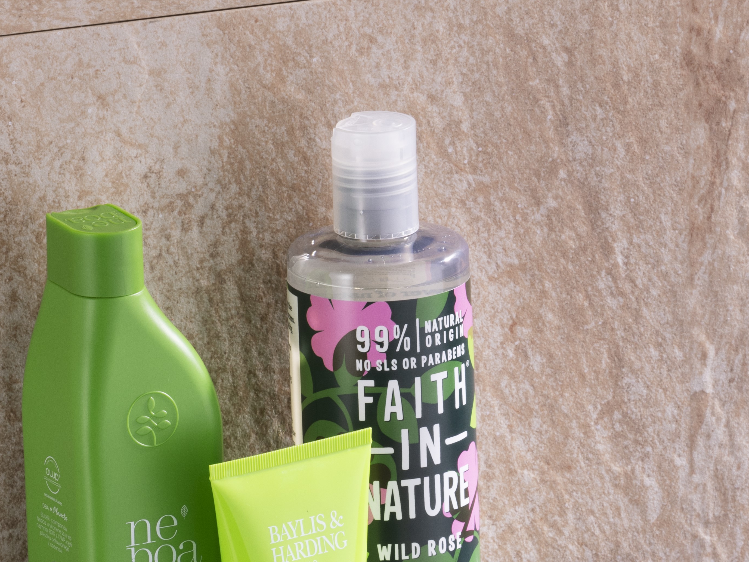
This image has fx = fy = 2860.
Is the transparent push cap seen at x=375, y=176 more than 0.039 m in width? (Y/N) N
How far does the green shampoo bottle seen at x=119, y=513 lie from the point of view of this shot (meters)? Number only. 0.935
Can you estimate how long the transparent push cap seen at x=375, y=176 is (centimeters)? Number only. 4.3
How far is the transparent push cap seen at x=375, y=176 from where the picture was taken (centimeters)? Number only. 94.9
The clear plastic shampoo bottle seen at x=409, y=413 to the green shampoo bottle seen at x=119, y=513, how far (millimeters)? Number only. 104
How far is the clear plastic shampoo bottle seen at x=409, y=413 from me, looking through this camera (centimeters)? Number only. 95.7
